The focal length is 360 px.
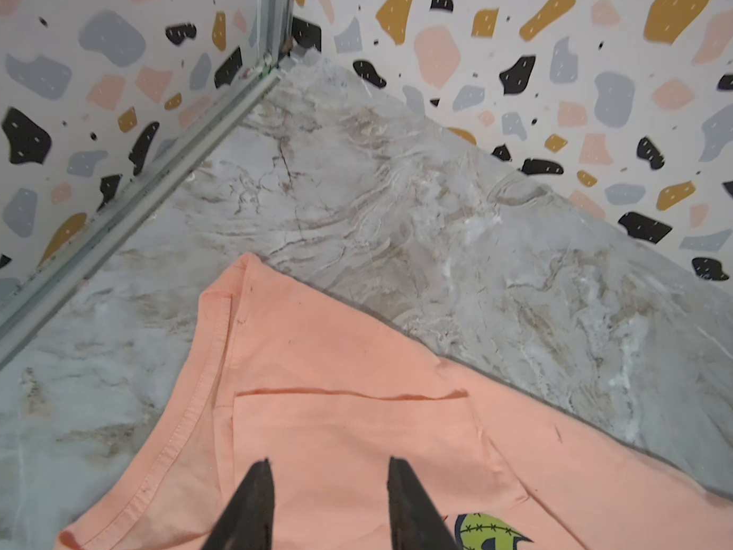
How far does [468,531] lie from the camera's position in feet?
0.885

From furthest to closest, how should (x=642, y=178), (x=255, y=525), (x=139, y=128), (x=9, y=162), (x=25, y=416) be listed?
(x=642, y=178) > (x=139, y=128) > (x=9, y=162) > (x=25, y=416) > (x=255, y=525)

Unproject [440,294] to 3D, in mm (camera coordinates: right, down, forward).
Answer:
(69, 18, 353)

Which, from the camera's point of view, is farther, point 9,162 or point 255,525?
point 9,162

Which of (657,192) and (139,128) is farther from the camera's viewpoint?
(657,192)

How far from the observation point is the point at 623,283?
1.439 feet

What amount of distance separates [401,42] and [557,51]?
0.165m

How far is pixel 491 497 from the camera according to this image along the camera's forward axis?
0.937 feet

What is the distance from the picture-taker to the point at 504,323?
362 millimetres

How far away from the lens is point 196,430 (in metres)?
0.239

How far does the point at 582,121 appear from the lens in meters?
0.430

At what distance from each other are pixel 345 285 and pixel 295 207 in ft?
0.291

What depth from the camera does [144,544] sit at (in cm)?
20.4

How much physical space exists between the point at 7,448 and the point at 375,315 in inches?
10.66

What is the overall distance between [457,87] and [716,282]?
0.415 metres

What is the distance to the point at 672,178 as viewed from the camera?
1.450ft

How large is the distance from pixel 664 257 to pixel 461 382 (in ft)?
1.141

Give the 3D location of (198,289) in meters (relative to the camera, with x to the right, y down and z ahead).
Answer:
(-0.139, 0.012, 0.281)

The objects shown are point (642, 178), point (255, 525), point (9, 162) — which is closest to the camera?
point (255, 525)

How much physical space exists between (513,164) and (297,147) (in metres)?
0.290

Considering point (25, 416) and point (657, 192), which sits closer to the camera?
point (25, 416)

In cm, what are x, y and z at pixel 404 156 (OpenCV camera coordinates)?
(4.1, -12.7, 42.0)

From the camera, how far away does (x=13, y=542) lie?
0.607ft
